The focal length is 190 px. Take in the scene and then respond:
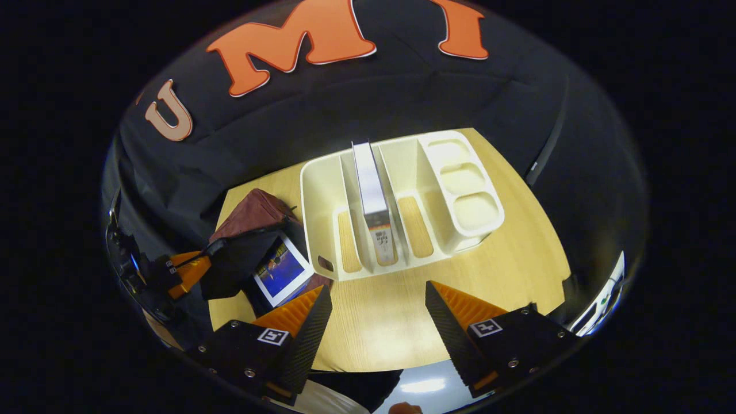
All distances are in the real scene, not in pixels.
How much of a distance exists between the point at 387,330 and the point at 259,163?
2.270 ft

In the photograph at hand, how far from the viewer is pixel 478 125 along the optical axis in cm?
55.8

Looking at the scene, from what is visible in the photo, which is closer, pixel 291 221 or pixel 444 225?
pixel 444 225

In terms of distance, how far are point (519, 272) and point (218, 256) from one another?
612 mm

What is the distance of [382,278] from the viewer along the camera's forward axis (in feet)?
1.263

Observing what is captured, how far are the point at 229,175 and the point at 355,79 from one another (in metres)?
0.604

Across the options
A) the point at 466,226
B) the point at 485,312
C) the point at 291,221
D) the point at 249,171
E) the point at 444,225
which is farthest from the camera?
the point at 249,171

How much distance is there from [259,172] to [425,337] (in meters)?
0.781

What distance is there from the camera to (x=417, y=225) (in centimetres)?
44.3

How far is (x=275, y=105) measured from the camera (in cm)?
35.2

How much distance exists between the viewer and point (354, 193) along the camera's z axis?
422mm

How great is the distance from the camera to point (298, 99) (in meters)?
0.354

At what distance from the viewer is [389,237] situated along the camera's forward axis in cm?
29.3

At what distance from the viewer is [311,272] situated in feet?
1.209

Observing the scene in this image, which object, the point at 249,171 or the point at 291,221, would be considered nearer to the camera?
the point at 291,221

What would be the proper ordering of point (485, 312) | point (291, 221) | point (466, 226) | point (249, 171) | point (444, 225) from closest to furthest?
point (485, 312)
point (466, 226)
point (444, 225)
point (291, 221)
point (249, 171)

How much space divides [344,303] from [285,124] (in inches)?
21.42

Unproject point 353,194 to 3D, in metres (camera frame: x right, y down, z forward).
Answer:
(-0.034, -0.045, 0.418)

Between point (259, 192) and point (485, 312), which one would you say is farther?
point (259, 192)

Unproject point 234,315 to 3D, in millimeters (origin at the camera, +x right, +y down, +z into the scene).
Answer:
(-425, 376, 378)

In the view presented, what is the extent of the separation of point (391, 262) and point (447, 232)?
14.8 cm

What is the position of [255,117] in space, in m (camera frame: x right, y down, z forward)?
(-0.303, -0.288, 0.366)

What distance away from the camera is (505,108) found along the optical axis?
16.91 inches
